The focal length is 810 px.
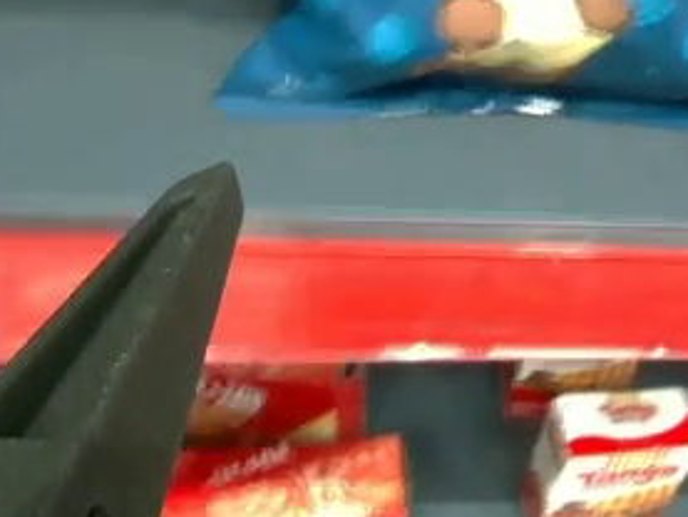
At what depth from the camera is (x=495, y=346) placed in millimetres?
284

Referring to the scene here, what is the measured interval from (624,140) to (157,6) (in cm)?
20.1

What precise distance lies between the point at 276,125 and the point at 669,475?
0.422m

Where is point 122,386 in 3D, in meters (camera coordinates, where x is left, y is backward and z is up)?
(0.021, -0.088, -0.013)

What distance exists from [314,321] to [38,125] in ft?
0.387

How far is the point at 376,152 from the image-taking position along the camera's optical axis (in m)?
0.298

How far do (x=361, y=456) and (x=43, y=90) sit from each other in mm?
341

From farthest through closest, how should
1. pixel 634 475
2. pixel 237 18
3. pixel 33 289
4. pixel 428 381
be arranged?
1. pixel 428 381
2. pixel 634 475
3. pixel 237 18
4. pixel 33 289

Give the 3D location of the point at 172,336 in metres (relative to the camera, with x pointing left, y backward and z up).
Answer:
(0.019, -0.101, -0.009)

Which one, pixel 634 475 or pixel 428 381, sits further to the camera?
pixel 428 381

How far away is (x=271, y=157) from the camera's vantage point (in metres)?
0.294

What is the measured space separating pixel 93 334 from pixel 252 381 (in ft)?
1.728

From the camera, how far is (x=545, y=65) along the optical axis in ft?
0.971

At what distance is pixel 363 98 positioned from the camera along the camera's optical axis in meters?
0.313

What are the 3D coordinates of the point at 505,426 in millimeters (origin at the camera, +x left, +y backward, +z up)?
(-140, -689, -143)

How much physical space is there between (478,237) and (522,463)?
44.9cm

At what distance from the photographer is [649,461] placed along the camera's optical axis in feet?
1.803

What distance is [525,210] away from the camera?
0.280m

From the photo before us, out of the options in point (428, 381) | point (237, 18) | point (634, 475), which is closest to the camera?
point (237, 18)

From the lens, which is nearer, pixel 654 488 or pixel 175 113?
pixel 175 113

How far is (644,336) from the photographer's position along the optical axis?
0.283 meters

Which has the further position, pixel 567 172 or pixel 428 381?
pixel 428 381

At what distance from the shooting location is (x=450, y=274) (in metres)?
0.272
